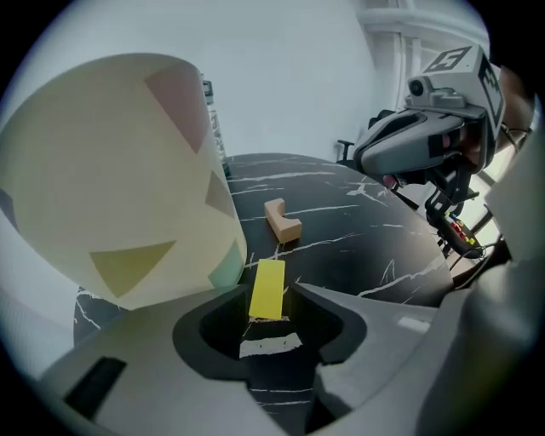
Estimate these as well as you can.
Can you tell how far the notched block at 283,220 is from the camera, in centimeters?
16.3
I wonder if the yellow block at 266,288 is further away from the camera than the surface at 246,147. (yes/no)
no
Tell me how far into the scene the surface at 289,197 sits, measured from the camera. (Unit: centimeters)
24.9
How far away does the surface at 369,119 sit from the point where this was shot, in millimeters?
1090
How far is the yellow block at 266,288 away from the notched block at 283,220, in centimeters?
8.6
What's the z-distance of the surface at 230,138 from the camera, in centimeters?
53.8
